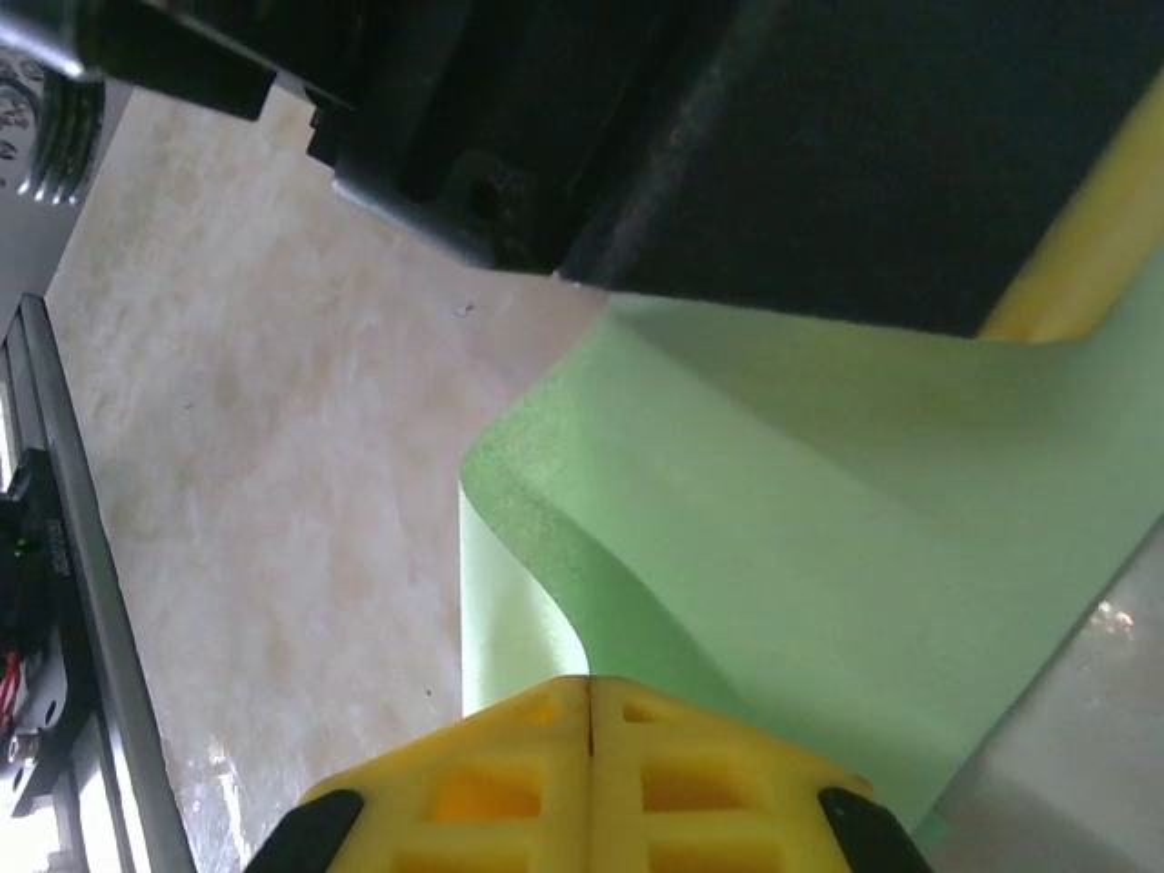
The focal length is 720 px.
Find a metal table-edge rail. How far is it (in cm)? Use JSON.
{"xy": [122, 737], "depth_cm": 25.5}
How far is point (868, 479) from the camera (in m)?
0.107
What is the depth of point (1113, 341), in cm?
9.1
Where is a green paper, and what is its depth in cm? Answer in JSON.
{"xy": [826, 531], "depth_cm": 10.9}
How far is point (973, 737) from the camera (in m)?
0.091
